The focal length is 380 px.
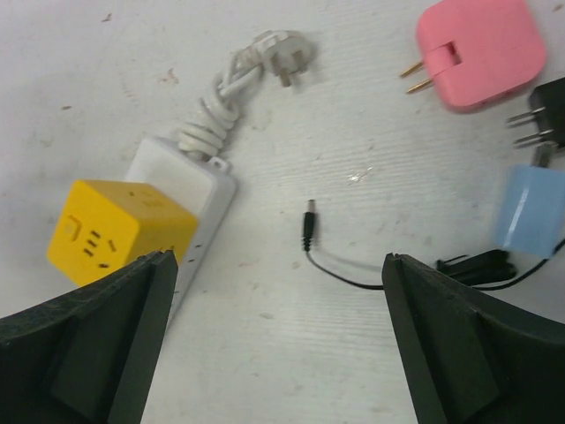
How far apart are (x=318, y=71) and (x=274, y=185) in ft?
0.281

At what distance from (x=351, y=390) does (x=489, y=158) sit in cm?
17.4

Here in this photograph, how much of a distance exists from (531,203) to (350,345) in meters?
0.142

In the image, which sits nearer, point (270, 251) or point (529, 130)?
point (529, 130)

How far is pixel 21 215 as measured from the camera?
15.46 inches

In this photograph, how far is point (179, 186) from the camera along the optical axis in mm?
276

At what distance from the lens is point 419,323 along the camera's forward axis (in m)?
0.110

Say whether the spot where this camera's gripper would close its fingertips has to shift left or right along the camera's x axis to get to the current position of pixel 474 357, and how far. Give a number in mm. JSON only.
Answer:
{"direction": "right", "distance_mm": 42}

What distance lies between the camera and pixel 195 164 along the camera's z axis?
0.899 ft

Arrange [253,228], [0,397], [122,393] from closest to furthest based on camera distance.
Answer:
[0,397]
[122,393]
[253,228]

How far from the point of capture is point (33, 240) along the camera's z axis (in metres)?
0.385

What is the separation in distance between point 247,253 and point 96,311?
0.202 meters

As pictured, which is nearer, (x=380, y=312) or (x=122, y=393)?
(x=122, y=393)

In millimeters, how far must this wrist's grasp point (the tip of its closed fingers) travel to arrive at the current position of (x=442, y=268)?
124

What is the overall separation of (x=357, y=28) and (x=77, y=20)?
27.5 centimetres

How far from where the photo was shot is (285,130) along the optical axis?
0.278 metres

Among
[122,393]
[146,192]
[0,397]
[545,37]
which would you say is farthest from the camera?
[146,192]

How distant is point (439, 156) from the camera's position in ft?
0.777

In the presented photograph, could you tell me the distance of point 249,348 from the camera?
288 millimetres

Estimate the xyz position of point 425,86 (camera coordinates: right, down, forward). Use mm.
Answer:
(90, -79, 240)

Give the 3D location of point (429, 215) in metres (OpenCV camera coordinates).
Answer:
(0.092, 0.002, 0.239)

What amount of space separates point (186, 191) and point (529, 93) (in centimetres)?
22.5

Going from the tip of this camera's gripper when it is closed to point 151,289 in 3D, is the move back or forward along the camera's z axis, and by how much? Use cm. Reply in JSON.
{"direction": "back", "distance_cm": 2.6}

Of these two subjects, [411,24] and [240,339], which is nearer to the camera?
[411,24]

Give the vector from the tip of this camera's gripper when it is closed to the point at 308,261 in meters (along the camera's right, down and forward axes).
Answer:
(0.020, 0.017, 0.121)

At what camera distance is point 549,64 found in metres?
0.214

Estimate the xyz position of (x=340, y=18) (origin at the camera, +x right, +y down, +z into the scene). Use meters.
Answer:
(0.040, -0.133, 0.262)
